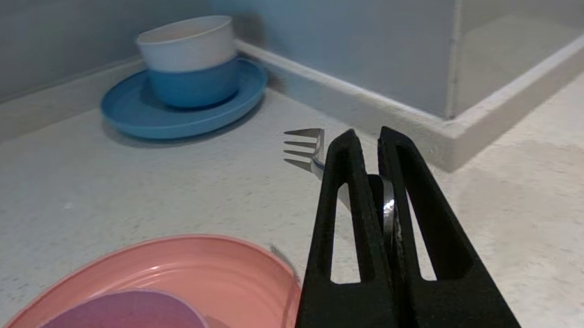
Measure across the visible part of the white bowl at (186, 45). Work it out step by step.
True size: about 11.0 cm
Edge pixels: (141, 53), (233, 37)
Apparent size = sqrt((233 - 141)^2 + (53 - 37)^2) = 93 px
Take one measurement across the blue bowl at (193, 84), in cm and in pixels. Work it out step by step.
True size: about 10.7 cm
Edge pixels: (153, 91), (239, 78)
Apparent size = sqrt((239 - 153)^2 + (91 - 78)^2) = 87 px
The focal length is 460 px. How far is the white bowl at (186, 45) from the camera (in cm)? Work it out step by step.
Distance = focal length * true size / apparent size = 460 * 11.0 / 93 = 54.4 cm
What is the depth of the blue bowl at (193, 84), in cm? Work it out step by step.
Distance = focal length * true size / apparent size = 460 * 10.7 / 87 = 56.6 cm
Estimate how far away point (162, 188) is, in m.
0.46
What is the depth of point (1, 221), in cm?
42.8
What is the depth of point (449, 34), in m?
0.41
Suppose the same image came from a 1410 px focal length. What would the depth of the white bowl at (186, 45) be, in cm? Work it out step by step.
Distance = focal length * true size / apparent size = 1410 * 11.0 / 93 = 166.8 cm
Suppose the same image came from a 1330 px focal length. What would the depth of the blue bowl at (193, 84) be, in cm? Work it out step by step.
Distance = focal length * true size / apparent size = 1330 * 10.7 / 87 = 163.6 cm
